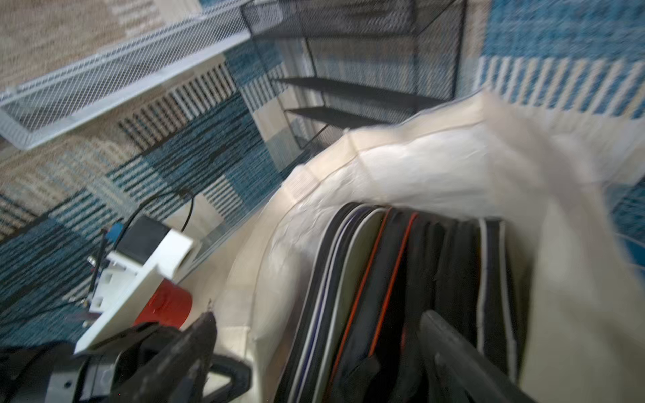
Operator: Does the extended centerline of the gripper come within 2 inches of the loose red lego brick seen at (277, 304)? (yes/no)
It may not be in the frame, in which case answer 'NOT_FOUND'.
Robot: NOT_FOUND
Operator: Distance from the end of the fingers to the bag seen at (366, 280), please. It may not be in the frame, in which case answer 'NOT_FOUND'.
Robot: It's 6.1 inches.
